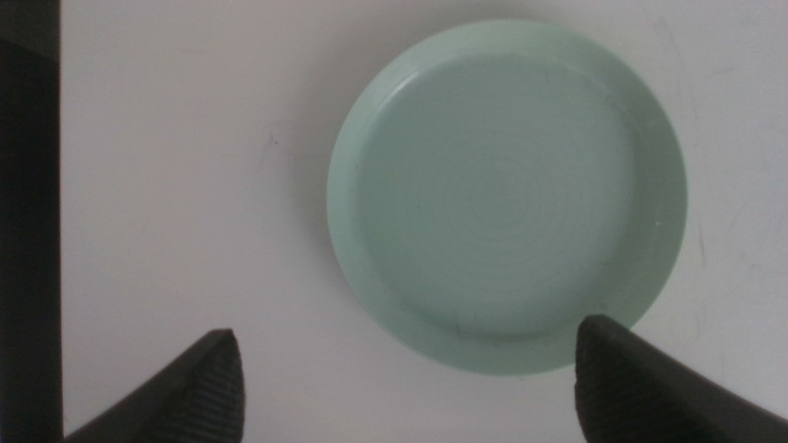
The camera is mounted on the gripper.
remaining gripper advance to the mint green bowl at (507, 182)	18.0 centimetres.
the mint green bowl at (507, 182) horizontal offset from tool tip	Right by 5.6 centimetres.
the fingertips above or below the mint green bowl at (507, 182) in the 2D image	Below.
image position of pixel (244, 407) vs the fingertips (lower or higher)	Lower.
